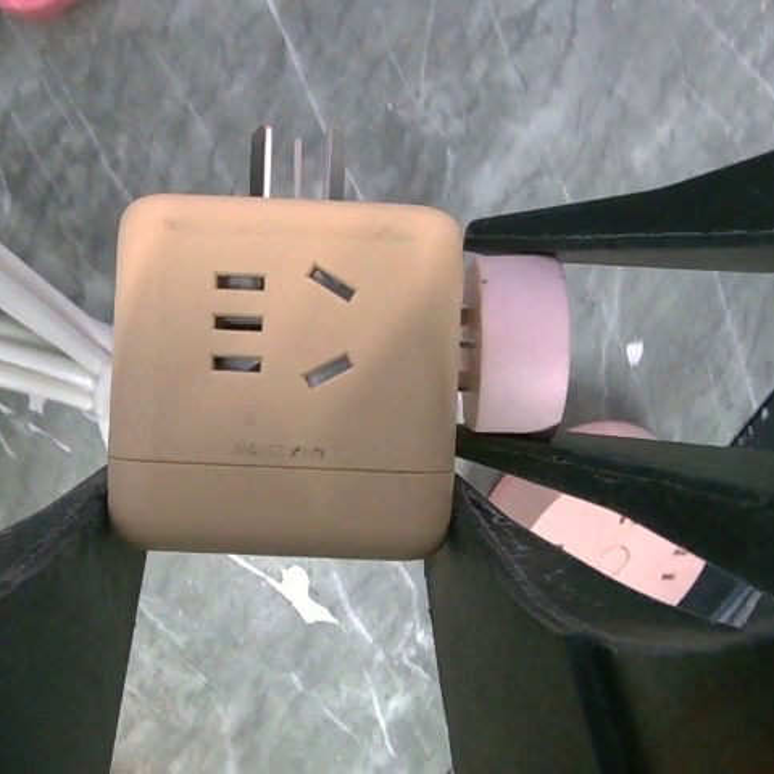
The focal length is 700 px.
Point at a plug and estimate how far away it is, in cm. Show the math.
Location: (516, 347)
Edge pixels: (512, 433), (517, 256)
Size in the image = √((517 - 512)² + (433 - 256)²) = 177 px
Actual size ≈ 3.2 cm
Depth = focal length × actual size / size in the image = 700 × 3.2 / 177 = 12.7 cm
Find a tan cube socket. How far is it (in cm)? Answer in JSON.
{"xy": [284, 371], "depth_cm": 10.9}
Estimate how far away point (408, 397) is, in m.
0.11
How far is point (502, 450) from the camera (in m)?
0.13
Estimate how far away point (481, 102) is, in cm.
26.0
